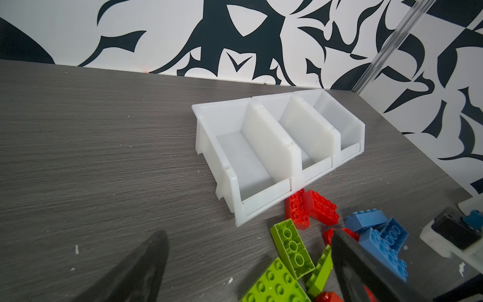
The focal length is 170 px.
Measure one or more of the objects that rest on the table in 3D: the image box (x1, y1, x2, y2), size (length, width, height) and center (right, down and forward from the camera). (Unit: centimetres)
1. green toy brick: [270, 219, 315, 280], [6.5, 3.8, 2.5], [6.7, 12.9, 24.2] cm
2. red toy brick: [302, 190, 339, 225], [6.4, 2.9, 3.4], [13.2, 9.3, 28.9] cm
3. white plastic bin: [192, 89, 365, 226], [36.4, 18.3, 8.4], [10.3, -2.6, 35.2] cm

